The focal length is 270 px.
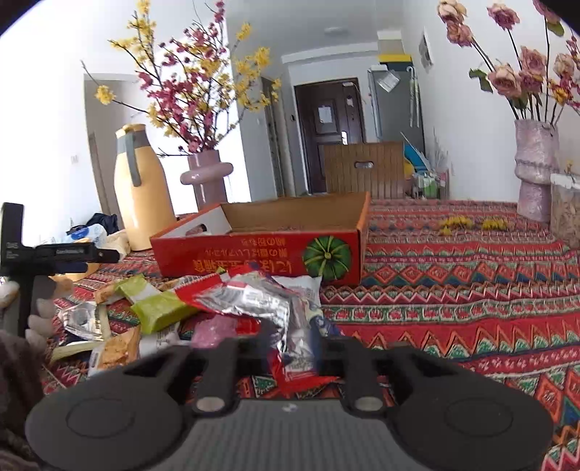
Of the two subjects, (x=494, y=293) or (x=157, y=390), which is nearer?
(x=157, y=390)

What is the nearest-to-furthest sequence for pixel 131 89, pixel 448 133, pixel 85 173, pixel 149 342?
pixel 149 342 < pixel 448 133 < pixel 85 173 < pixel 131 89

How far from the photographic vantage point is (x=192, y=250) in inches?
14.57

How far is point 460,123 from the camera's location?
4.157ft

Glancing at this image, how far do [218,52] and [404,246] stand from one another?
0.602 meters

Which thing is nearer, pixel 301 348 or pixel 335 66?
pixel 301 348

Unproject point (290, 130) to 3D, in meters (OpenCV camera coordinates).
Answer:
(-0.006, -2.093, 3.935)

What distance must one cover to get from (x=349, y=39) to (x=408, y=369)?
4628 millimetres

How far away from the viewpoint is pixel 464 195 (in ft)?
4.581

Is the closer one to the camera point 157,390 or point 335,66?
point 157,390

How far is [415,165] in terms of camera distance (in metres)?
2.106

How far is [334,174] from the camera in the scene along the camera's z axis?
1.257 m

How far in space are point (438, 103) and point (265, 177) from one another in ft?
7.485

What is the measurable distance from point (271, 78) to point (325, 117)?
4.234ft

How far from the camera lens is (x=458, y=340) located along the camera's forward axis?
19.9cm

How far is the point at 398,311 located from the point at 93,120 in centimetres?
446.0

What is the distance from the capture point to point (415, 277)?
0.313m

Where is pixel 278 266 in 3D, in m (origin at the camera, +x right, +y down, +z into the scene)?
(-0.015, 0.006, 0.336)

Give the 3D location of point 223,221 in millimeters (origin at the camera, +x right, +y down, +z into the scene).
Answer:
(-149, -89, 585)

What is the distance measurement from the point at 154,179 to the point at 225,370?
0.617 meters

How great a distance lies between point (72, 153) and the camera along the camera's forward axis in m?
1.947

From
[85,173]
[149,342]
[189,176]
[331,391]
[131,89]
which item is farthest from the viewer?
[131,89]

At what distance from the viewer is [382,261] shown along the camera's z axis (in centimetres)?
36.8
